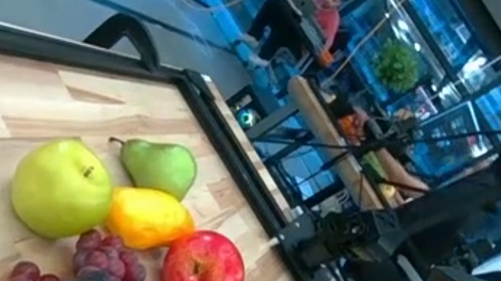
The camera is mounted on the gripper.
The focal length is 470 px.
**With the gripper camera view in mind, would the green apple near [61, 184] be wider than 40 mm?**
Yes.

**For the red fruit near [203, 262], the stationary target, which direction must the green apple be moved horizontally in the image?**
right

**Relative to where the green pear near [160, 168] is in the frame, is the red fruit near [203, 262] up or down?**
down

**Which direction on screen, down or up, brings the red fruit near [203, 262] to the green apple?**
up

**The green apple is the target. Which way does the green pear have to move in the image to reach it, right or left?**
left

